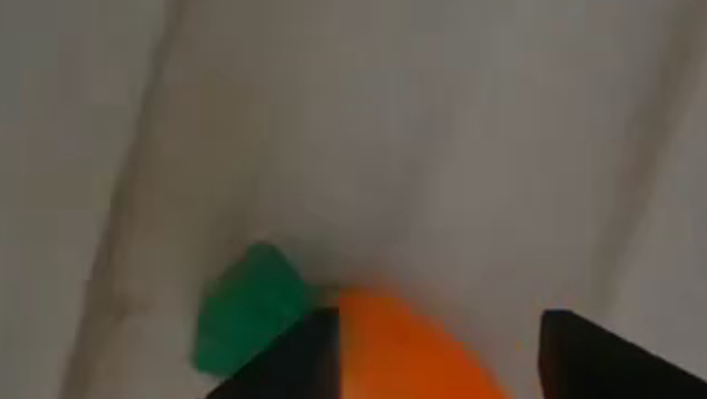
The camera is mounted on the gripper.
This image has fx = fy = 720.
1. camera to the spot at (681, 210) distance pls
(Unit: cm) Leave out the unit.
19.0
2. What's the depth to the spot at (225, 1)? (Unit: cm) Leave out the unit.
16.0
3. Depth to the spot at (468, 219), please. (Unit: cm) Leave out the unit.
17.9
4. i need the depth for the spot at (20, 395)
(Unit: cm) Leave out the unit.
16.5
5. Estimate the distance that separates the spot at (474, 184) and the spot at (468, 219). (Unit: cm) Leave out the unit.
0.9
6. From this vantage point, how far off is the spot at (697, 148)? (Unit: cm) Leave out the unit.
18.8
